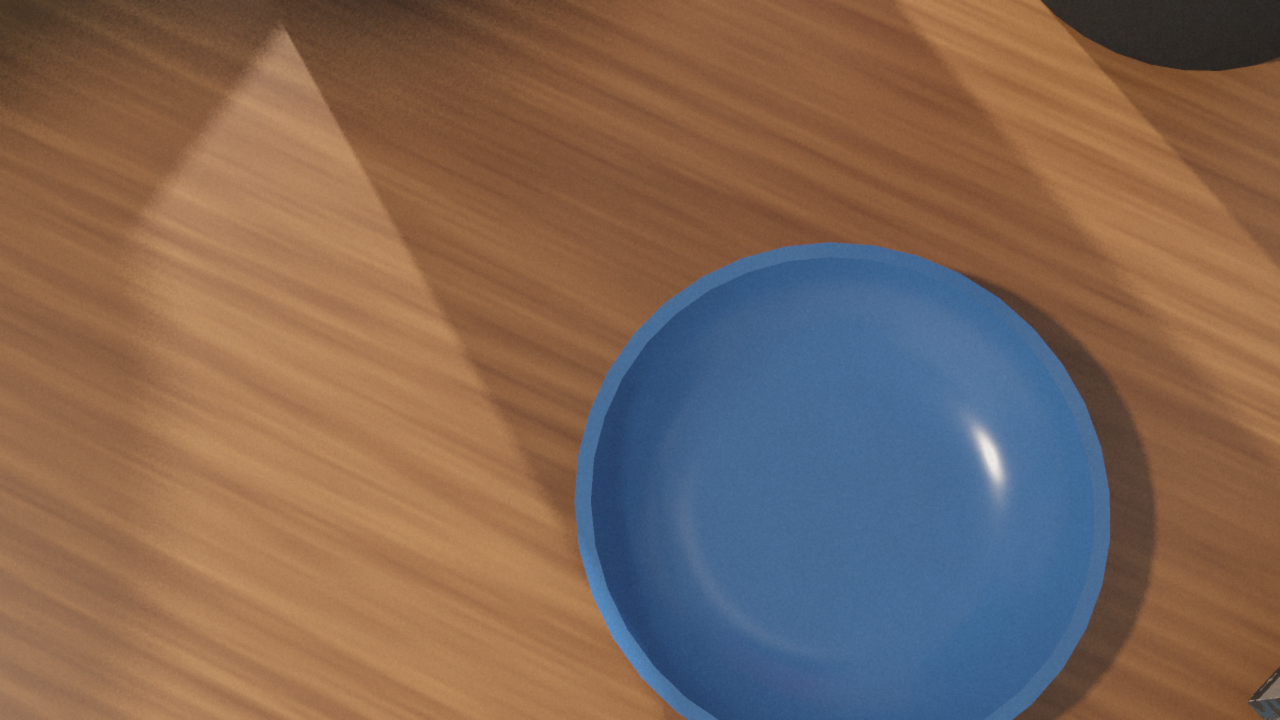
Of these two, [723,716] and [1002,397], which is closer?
[723,716]

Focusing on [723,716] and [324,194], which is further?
[324,194]

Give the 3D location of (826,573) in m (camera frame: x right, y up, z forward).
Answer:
(0.036, -0.041, 0.315)

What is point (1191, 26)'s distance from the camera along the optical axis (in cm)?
33.0

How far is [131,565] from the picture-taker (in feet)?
1.035

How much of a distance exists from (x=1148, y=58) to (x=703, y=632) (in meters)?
0.155

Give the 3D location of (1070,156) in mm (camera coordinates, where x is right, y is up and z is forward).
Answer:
(90, 43, 343)

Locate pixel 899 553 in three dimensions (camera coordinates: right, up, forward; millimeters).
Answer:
(50, -38, 316)

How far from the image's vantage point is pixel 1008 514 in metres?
0.316

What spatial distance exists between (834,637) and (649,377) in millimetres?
61

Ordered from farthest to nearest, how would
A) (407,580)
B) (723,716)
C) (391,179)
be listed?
1. (391,179)
2. (407,580)
3. (723,716)

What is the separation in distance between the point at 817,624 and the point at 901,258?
0.237 feet

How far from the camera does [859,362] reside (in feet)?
1.066

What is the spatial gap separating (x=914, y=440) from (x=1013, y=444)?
0.019 m

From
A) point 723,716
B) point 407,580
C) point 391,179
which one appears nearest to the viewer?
point 723,716

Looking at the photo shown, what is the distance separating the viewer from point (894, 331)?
1.057 feet

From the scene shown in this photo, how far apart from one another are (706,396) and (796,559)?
3.6cm

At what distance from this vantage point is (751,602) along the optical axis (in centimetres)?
31.3

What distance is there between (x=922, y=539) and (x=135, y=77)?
187 mm

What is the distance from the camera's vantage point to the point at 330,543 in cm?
31.8

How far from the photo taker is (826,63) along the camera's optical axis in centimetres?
34.6

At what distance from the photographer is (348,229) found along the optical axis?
1.096 feet

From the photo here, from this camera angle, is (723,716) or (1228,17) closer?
(723,716)
